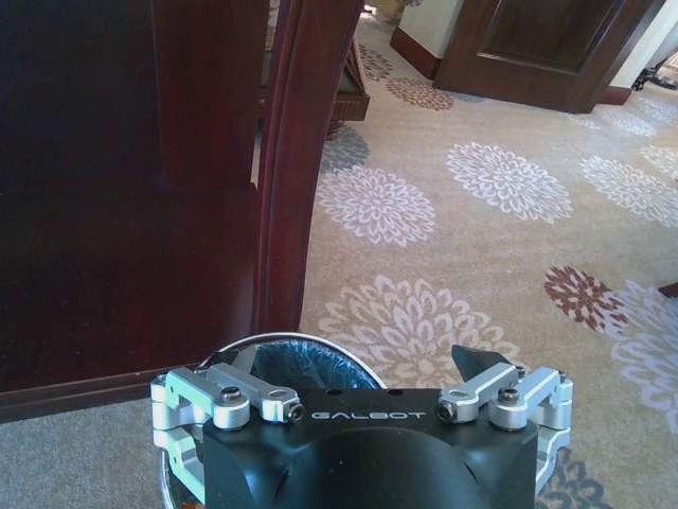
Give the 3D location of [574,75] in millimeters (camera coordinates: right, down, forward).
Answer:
(1061, -803, 1821)

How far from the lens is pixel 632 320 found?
971mm

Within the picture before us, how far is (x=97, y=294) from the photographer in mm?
618

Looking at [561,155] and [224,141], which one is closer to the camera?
[224,141]

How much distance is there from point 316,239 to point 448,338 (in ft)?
1.127

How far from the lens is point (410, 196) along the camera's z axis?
111.4cm

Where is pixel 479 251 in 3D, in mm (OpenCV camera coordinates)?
(355, -13, 1019)

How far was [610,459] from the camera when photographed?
695 millimetres

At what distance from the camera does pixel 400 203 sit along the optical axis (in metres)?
1.083

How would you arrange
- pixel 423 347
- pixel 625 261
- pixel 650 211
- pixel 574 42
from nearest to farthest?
pixel 423 347 < pixel 625 261 < pixel 650 211 < pixel 574 42

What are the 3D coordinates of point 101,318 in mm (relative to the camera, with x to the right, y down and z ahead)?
(-340, 89, 599)

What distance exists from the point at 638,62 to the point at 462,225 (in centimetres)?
171.8

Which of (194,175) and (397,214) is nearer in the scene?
(194,175)

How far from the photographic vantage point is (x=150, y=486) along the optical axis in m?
0.512

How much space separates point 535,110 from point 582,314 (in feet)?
4.046

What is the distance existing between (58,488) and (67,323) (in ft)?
0.681

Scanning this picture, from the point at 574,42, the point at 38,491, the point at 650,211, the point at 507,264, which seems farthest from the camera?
the point at 574,42

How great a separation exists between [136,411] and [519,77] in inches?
74.91

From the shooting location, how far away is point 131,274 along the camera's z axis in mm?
655

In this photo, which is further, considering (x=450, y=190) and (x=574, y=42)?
(x=574, y=42)

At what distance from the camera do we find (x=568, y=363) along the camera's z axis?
2.713ft

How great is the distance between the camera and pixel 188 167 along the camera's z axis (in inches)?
30.96

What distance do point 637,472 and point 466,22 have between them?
1591 mm
